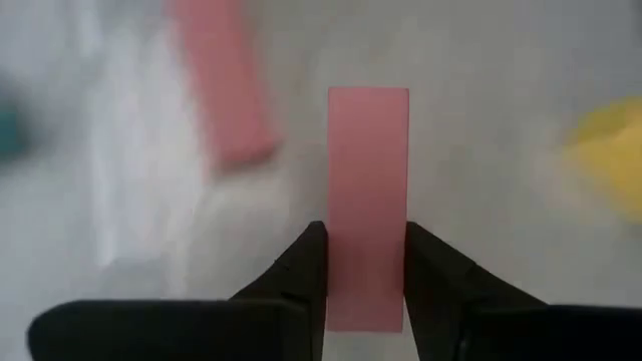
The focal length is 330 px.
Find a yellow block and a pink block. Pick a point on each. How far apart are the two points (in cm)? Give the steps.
Yellow block: at (605, 149), depth ~ 16.1 cm
Pink block: at (368, 109), depth ~ 9.2 cm
Gap across the image ~ 12.8 cm
Depth gap = 16.1 - 9.2 = 6.9 cm
Straight-line distance = sqrt(gap across the image**2 + depth gap**2) = sqrt(12.8**2 + 6.9**2) = 14.5 cm
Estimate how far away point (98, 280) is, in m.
0.111
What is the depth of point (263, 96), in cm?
13.8
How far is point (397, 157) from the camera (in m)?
0.092
